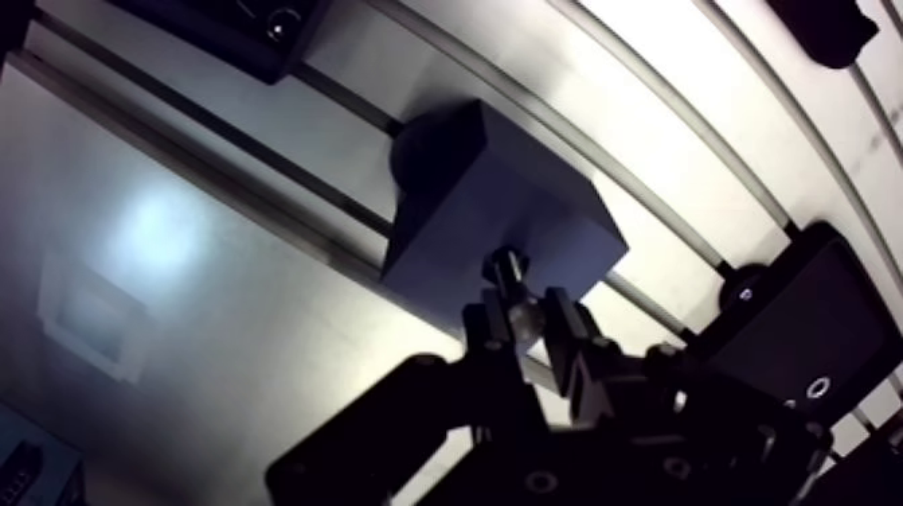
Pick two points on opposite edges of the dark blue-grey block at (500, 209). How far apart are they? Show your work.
Actual size ≈ 9.2 cm
Endpoints: (422, 312), (546, 149)
Size in the image = √((546 − 422)² + (312 − 149)²) = 205 px
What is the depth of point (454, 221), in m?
0.197
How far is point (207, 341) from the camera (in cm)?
31.3
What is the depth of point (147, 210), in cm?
26.4
